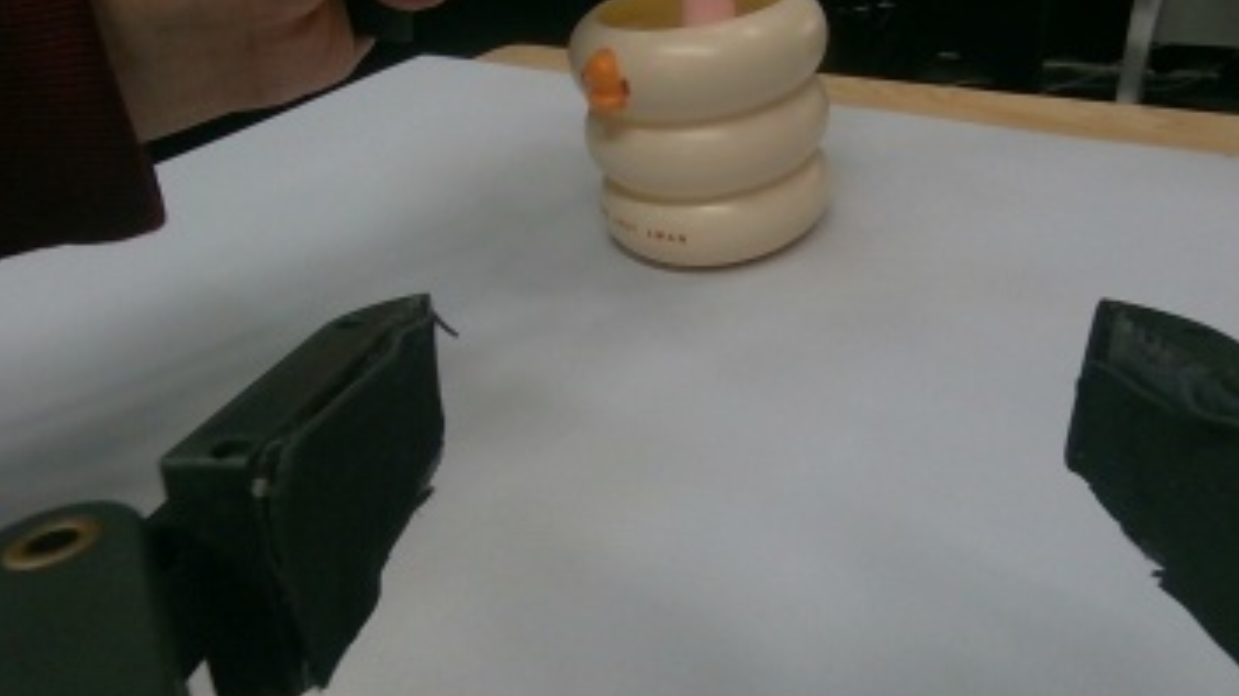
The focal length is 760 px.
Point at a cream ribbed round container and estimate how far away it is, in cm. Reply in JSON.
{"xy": [708, 99], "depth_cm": 27.3}
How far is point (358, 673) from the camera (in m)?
0.189
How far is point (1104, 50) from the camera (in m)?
1.741
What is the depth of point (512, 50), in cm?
69.5
